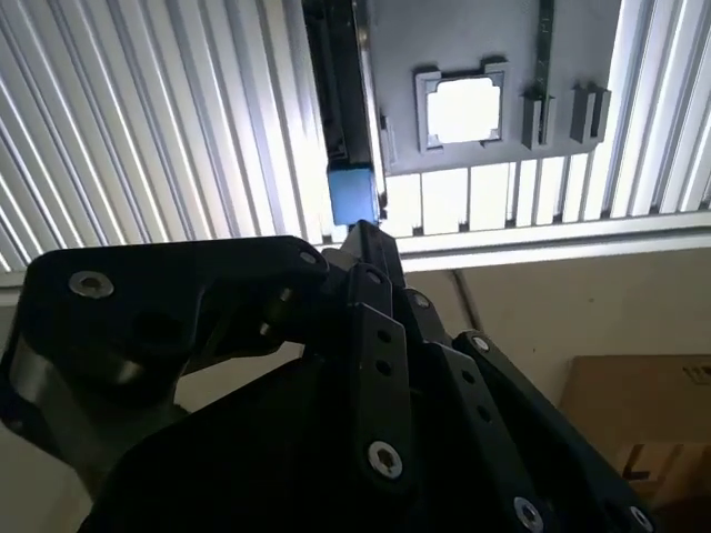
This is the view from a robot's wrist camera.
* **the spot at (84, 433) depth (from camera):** 6.4 centimeters
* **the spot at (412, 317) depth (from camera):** 11.5 centimeters
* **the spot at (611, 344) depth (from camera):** 138.8 centimeters
